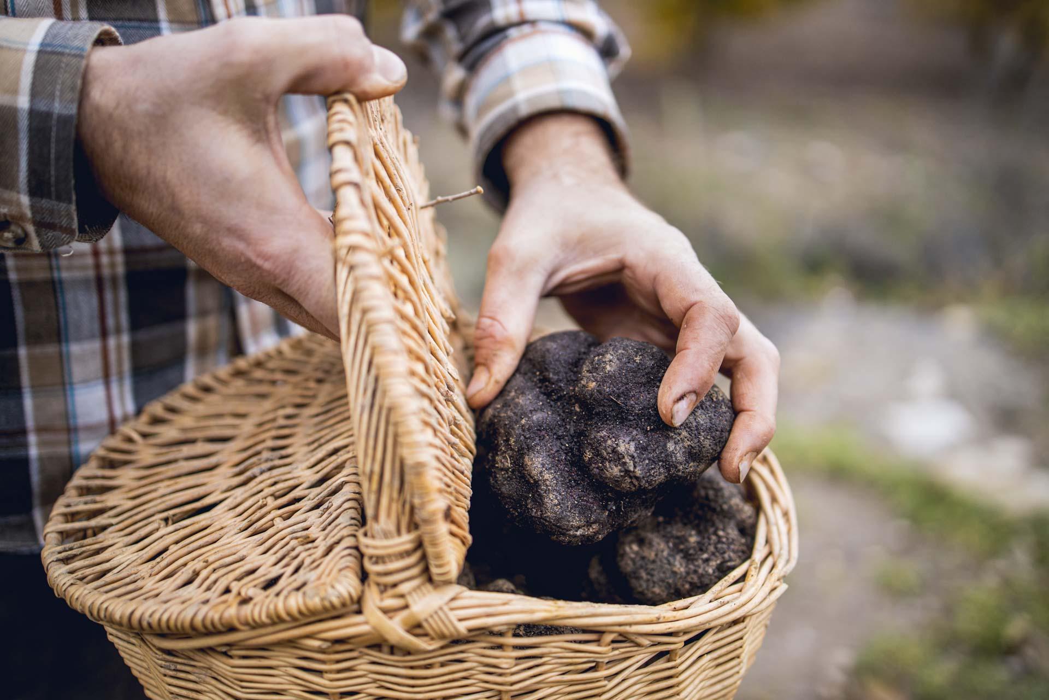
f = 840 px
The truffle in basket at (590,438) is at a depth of 31.8 centimetres.
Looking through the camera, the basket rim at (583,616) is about 27.0 centimetres away.
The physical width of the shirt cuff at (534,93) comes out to 9.3 centimetres.
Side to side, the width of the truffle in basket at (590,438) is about 9.9 centimetres.
